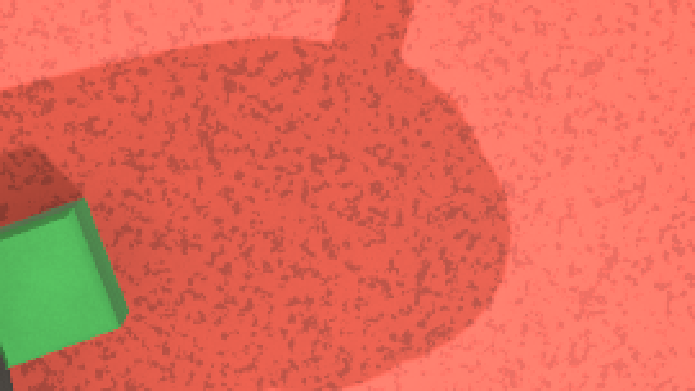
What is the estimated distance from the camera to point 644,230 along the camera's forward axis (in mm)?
250

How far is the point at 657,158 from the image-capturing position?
247 millimetres

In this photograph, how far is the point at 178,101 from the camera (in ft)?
0.776

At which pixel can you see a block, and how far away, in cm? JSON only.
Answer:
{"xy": [45, 281], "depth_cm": 22.5}

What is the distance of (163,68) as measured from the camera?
0.771 ft

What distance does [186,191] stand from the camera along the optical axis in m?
0.240

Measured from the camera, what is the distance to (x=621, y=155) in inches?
9.68

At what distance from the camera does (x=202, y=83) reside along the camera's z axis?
23.6cm
